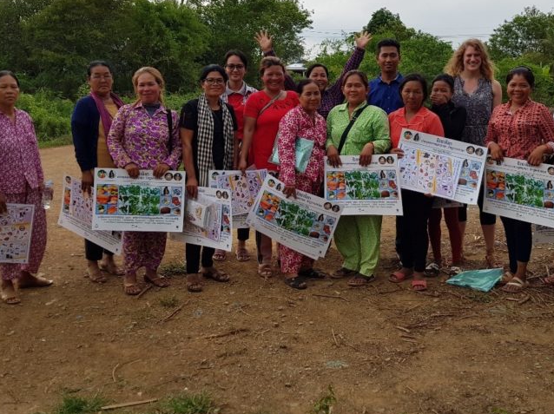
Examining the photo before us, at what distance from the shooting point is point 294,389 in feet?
11.9

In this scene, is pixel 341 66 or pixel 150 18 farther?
pixel 150 18

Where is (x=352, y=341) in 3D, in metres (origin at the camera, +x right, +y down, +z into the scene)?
(0.51, 0.90, 4.16)

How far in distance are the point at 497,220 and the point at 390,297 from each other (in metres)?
3.64

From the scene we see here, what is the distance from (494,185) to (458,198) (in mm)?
351

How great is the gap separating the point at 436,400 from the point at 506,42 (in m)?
40.5

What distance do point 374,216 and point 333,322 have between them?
1.10 m

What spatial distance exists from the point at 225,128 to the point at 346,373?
2337mm

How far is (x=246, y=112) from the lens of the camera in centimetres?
522

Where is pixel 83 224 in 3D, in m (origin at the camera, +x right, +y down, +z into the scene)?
(-1.60, 0.14, 5.27)

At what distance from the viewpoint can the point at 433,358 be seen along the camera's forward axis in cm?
388

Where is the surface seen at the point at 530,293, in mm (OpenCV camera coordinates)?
(2012, 691, 4792)

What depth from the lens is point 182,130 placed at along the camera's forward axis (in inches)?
197

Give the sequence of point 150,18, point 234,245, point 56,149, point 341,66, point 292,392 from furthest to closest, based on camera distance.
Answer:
point 150,18 → point 341,66 → point 56,149 → point 234,245 → point 292,392

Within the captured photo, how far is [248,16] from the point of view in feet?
110

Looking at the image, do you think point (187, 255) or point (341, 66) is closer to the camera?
point (187, 255)

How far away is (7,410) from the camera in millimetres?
3602

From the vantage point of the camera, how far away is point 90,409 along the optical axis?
3.49 m

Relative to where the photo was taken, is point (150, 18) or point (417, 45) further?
point (150, 18)

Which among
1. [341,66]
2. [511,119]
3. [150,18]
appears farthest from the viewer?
[150,18]

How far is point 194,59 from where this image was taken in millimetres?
29686

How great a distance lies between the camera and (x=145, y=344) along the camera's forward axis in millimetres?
4274

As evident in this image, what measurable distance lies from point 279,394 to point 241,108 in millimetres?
2731
